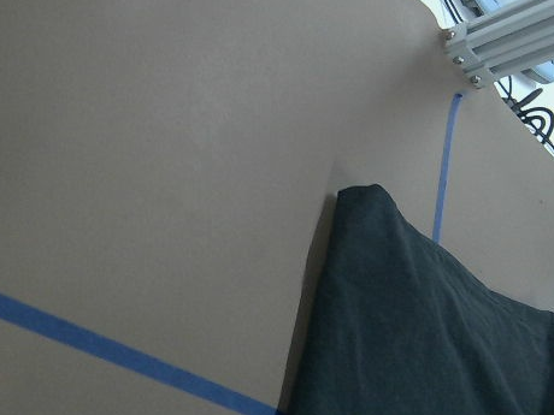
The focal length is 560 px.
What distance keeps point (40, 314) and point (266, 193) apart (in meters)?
0.159

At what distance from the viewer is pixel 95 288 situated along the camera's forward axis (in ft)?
0.892

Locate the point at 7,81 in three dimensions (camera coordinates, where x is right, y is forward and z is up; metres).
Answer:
(-0.128, 0.259, 0.060)

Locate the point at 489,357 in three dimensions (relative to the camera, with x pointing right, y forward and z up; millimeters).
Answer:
(170, 463, -120)

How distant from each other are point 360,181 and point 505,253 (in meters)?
0.217

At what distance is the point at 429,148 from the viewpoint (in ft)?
1.648

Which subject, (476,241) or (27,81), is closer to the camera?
(27,81)

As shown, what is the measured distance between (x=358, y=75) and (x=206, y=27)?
14.9 cm

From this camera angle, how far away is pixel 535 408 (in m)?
0.524

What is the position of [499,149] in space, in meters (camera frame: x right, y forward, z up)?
(0.232, 0.594, 0.061)

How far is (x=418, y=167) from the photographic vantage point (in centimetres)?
48.6

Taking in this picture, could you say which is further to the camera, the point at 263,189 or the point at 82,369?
the point at 263,189

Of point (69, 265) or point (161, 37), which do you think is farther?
point (161, 37)

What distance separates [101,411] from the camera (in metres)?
0.263

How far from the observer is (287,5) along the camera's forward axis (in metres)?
0.408

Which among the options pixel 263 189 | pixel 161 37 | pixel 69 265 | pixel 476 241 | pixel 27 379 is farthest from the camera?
pixel 476 241

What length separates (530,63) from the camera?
53.4 centimetres

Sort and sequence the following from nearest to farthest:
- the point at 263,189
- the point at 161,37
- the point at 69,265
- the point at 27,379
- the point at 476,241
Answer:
the point at 27,379
the point at 69,265
the point at 161,37
the point at 263,189
the point at 476,241

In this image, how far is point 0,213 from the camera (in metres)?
0.247

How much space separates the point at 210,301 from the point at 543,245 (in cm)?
45.0

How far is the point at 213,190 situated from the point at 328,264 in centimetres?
9.5

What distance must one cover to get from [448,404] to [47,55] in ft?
1.192

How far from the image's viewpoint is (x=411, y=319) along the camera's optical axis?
0.396 metres
